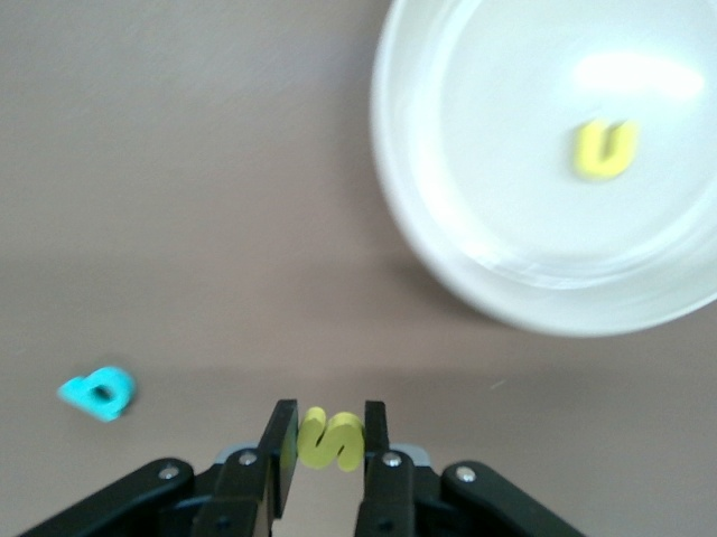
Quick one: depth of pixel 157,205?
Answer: approximately 21.1 cm
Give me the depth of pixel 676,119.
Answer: approximately 19.6 cm
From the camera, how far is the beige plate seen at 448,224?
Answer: approximately 20.0 cm
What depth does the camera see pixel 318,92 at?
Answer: approximately 19.9 cm
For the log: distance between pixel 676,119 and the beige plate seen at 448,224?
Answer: approximately 11.4 cm
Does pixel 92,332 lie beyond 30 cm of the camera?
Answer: no
